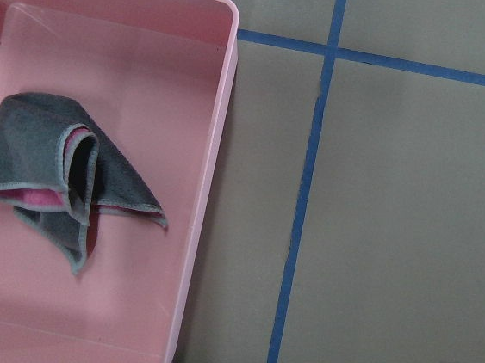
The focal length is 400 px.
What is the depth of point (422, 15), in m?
0.385
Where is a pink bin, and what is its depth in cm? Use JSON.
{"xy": [226, 79], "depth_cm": 28.4}
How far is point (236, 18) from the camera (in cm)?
28.0
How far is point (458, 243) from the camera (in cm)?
38.7
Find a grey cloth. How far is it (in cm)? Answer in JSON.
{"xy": [39, 135], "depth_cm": 31.1}
